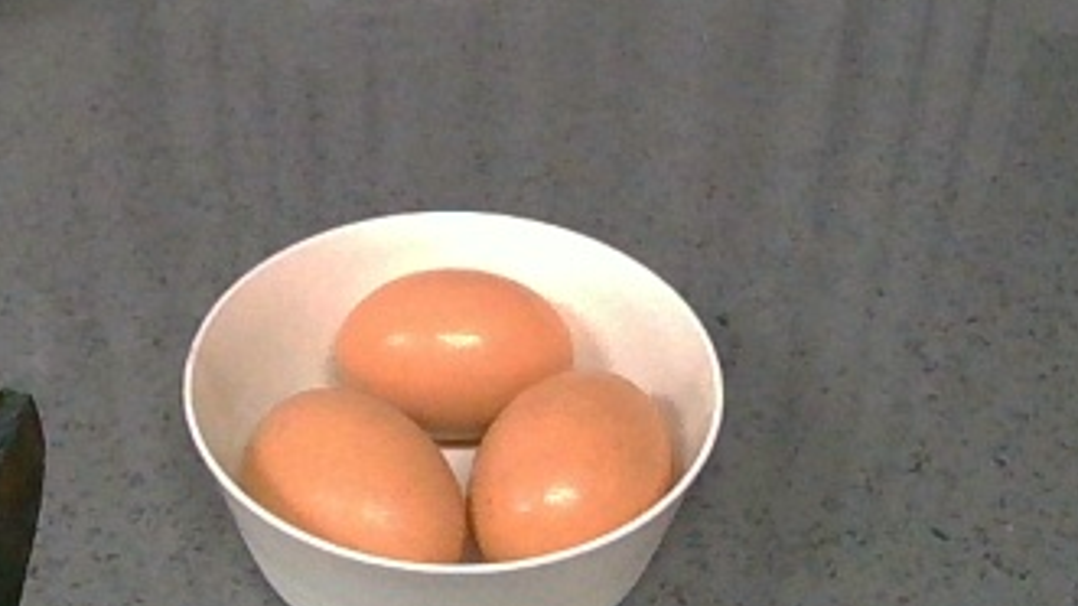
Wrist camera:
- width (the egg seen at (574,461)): 4 cm
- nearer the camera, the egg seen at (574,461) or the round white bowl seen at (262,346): the egg
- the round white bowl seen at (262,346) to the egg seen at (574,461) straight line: 9 cm
